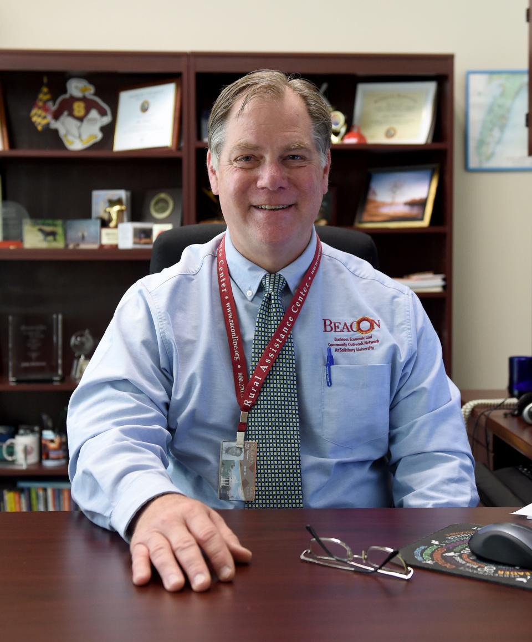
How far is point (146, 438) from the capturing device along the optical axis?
118 cm

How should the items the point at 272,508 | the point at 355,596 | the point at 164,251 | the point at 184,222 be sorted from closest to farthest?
the point at 355,596, the point at 272,508, the point at 164,251, the point at 184,222

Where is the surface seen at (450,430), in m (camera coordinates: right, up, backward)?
(0.35, -0.21, -1.37)

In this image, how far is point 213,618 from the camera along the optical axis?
0.69 metres

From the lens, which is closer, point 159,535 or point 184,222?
point 159,535

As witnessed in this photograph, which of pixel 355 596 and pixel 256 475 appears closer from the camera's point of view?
pixel 355 596

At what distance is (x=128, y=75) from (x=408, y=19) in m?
1.41

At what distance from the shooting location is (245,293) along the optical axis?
1.46m

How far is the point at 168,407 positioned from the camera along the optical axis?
53.5 inches

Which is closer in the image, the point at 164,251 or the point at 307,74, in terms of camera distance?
the point at 164,251

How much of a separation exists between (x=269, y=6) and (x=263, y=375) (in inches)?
109

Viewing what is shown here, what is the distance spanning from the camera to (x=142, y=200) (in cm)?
356

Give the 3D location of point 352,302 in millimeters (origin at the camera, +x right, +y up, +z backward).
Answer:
(176, 38, -1467)

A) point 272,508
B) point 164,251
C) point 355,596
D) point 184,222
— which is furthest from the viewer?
point 184,222

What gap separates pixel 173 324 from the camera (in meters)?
1.38

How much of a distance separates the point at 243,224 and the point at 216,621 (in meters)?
0.94

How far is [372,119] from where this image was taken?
3445 millimetres

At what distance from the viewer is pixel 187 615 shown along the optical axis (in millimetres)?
694

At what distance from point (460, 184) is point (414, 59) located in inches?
26.7

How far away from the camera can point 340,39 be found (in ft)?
11.7

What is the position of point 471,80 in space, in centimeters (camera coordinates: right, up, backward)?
(102, 119, -358)

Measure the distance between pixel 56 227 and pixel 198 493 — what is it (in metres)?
2.40

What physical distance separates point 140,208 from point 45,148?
557 millimetres
